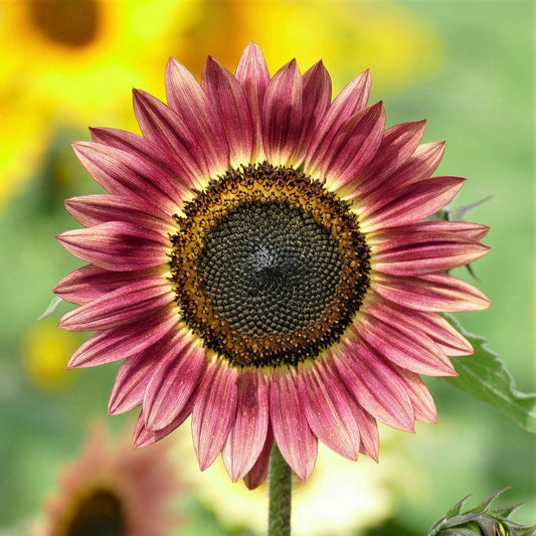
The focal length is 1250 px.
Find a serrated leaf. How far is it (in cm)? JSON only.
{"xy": [492, 381], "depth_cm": 42.6}
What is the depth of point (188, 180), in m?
0.425
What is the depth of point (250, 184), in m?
0.436
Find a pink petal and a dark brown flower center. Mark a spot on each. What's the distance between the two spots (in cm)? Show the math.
Pink petal: at (254, 91), depth ≈ 40.5 cm
Dark brown flower center: at (268, 265), depth ≈ 42.5 cm
Difference in the image plane ≈ 5.7 cm
Depth difference = 42.5 − 40.5 = 2.0 cm
Total distance = √(difference in the image plane² + depth difference²) = √(5.7² + 2.0²) = 6.0 cm
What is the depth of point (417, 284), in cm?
41.7
